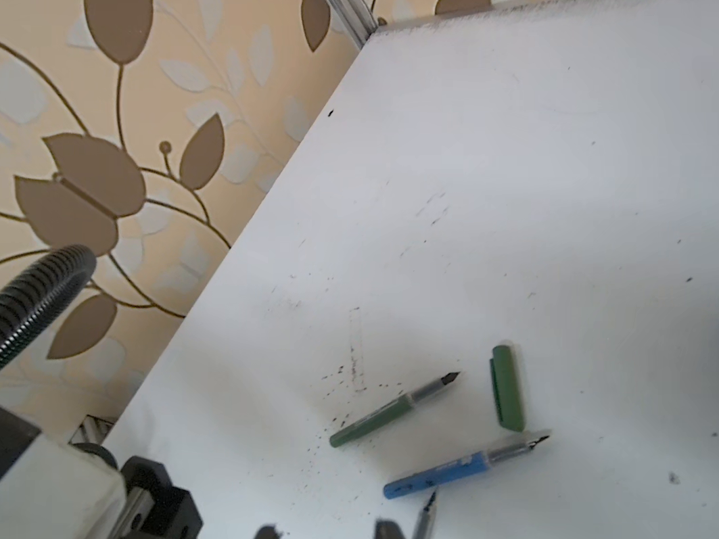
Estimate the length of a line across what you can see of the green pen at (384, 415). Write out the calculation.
Physical size ≈ 12.1 cm
Edges: (332, 446), (458, 372)
Apparent size = √((458 − 332)² + (446 − 372)²) = 146 px
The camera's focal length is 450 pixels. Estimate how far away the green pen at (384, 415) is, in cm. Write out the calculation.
Distance from the camera = focal length × physical size ÷ apparent size = 450 × 12.1 ÷ 146 = 37.3 cm
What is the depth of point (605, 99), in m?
0.389
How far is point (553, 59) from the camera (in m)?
0.450
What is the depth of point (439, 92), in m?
0.539
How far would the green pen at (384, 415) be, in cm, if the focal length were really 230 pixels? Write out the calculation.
Distance from the camera = focal length × physical size ÷ apparent size = 230 × 12.1 ÷ 146 = 19.1 cm
